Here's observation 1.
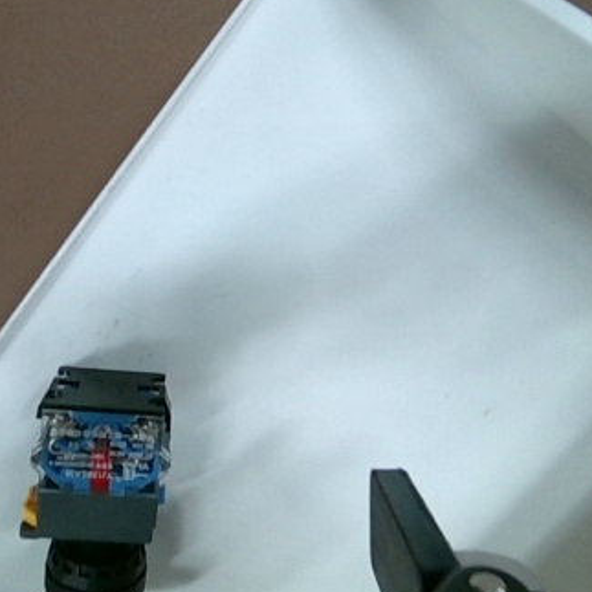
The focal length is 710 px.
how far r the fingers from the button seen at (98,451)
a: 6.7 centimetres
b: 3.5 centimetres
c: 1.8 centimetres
b
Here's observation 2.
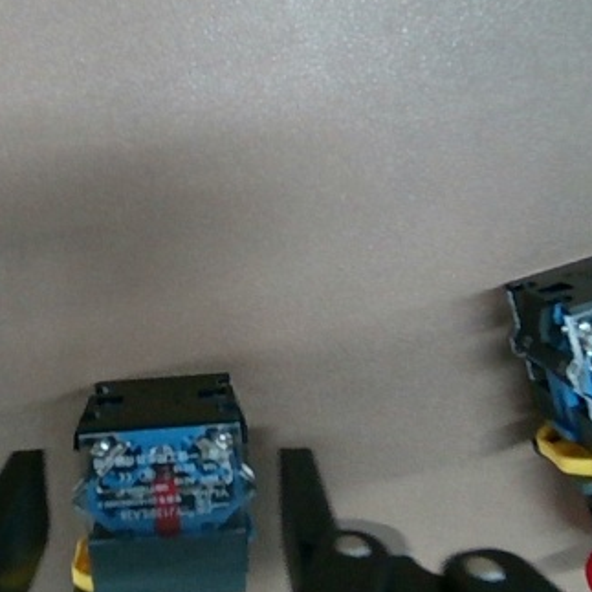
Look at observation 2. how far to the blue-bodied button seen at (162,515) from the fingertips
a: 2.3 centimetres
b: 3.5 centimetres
a
